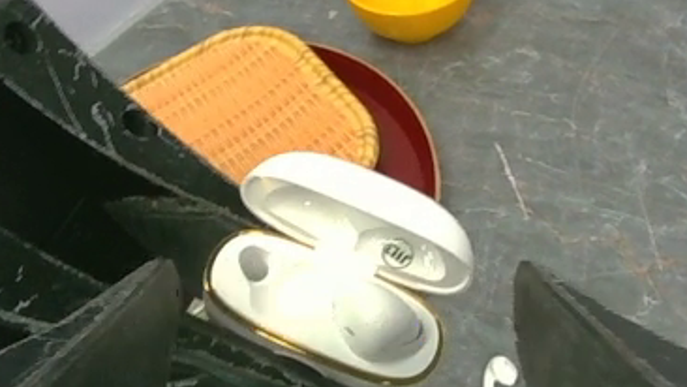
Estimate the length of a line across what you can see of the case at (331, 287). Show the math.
True size: about 4.2 cm
Edge pixels: (299, 357), (384, 177)
Apparent size = sqrt((384 - 299)^2 + (357 - 177)^2) = 199 px
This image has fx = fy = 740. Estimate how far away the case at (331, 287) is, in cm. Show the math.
Distance = focal length * true size / apparent size = 740 * 4.2 / 199 = 15.6 cm
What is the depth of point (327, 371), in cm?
15.5
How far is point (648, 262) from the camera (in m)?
0.461
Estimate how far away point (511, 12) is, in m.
0.612
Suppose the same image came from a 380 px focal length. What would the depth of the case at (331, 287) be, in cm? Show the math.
Distance = focal length * true size / apparent size = 380 * 4.2 / 199 = 8.0 cm
